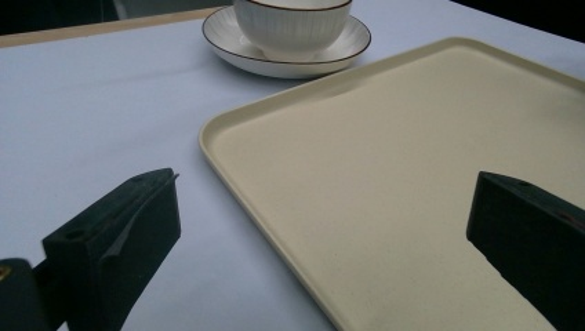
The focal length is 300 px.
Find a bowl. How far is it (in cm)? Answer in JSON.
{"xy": [291, 28], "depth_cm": 25.8}
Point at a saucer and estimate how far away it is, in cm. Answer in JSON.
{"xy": [319, 65], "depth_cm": 27.2}
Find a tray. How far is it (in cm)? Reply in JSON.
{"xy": [348, 159], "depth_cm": 22.4}
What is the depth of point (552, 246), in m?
0.067
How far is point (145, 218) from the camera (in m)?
0.072
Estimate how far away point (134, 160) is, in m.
0.211
